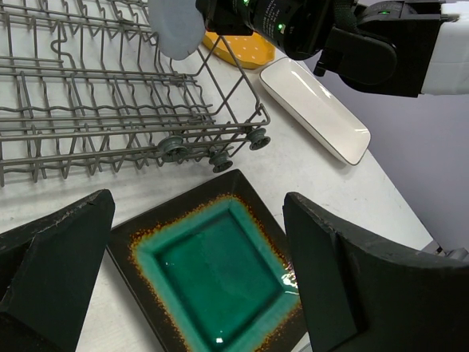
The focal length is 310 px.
Along the image's vertical axis, the dark green-centred square plate located at (202, 260) is displaced from the rack located at (68, 85) in this direction: down.
In the photo, the rack located at (68, 85) appears, relative to the dark green-centred square plate located at (202, 260), more to the left.
